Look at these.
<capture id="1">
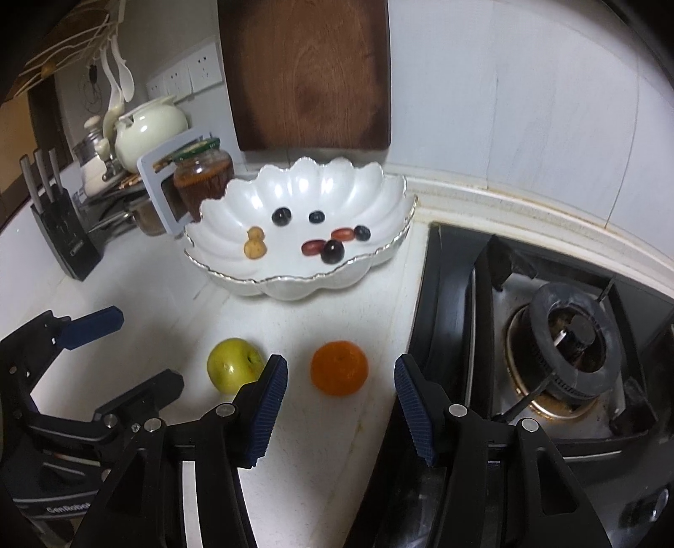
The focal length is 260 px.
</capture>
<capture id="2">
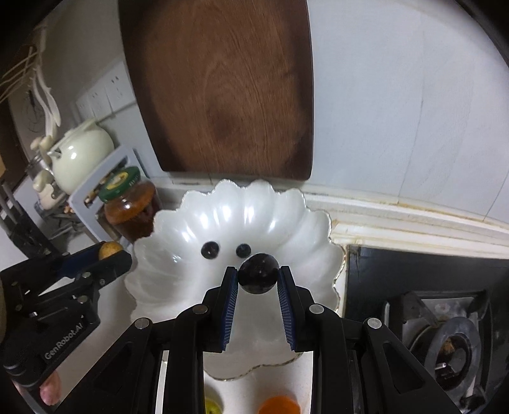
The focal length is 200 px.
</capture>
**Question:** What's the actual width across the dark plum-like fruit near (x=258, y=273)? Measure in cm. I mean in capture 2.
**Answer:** About 3 centimetres across.

